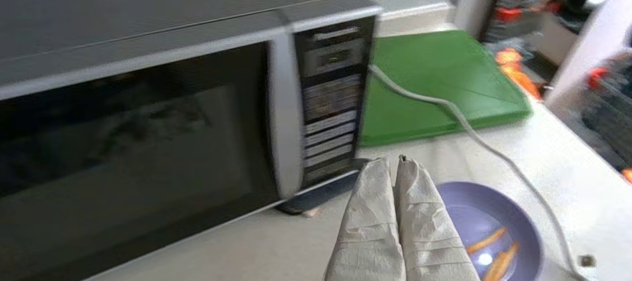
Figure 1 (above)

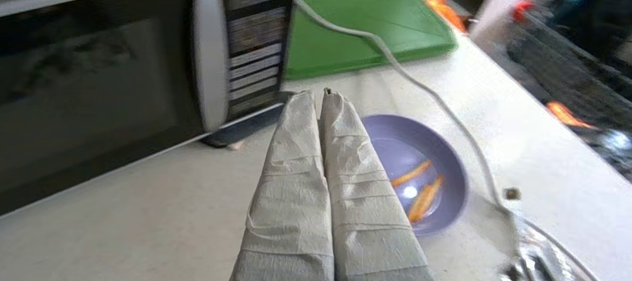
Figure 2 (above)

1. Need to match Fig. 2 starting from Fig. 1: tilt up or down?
down
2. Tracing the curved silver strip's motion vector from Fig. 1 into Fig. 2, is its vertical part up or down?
up
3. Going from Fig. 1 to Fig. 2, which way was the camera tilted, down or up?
down
